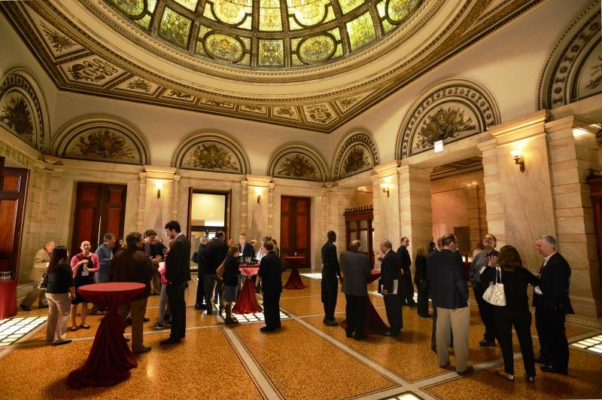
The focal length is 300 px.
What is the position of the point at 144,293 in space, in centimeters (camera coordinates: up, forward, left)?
(-126, 411, 213)

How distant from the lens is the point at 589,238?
599 cm

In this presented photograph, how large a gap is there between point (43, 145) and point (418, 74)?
40.7 feet

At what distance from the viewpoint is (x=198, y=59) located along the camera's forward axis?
398 inches

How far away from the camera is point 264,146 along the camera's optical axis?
13.7m

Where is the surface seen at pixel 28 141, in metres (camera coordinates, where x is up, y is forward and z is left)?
(1.69, 8.88, 7.95)

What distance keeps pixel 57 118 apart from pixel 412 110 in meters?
12.1

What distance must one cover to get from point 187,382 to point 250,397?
2.53 feet

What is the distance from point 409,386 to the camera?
10.5 feet

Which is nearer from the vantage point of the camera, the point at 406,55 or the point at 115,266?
the point at 115,266

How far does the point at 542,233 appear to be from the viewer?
6336 mm

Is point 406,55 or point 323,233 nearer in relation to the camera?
point 406,55

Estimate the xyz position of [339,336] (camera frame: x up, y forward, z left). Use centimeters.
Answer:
(-216, 482, -60)

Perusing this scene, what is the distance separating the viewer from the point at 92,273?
553 centimetres

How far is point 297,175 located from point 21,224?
383 inches

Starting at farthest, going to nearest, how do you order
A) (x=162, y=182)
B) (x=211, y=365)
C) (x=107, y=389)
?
(x=162, y=182)
(x=211, y=365)
(x=107, y=389)

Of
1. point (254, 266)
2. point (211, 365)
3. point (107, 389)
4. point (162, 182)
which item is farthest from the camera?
point (162, 182)

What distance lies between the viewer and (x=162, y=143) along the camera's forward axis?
471 inches

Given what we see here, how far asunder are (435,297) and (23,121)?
10994 millimetres

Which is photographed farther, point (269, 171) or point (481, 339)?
point (269, 171)

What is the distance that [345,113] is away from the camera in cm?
1288

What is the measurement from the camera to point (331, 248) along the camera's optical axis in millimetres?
5691

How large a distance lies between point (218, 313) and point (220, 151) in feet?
27.1
